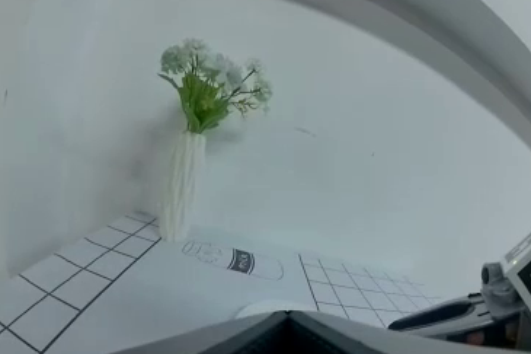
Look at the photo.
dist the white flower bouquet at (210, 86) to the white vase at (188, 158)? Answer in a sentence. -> Measured in 3D, the distance from the white flower bouquet at (210, 86) to the white vase at (188, 158) is 13.0 centimeters.
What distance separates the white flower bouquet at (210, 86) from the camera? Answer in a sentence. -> By my estimate, the white flower bouquet at (210, 86) is 29.9 centimeters from the camera.
